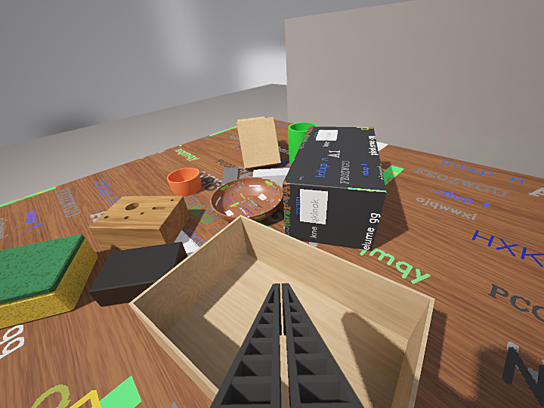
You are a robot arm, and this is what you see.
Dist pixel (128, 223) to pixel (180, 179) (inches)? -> Around 5.1 inches.
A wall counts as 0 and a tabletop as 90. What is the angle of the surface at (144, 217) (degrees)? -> Around 88°.
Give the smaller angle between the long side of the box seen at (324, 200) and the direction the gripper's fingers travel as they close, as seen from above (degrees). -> Around 74°.
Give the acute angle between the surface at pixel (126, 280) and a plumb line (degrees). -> Around 89°.
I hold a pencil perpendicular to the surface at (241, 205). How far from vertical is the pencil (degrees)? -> Around 0°.
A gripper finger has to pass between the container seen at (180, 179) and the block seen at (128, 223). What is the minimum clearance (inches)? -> Around 1.7 inches.
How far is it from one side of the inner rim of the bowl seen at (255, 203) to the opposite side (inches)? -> Around 3.3 inches.
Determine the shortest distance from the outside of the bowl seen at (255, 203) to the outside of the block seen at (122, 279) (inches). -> Around 2.0 inches.
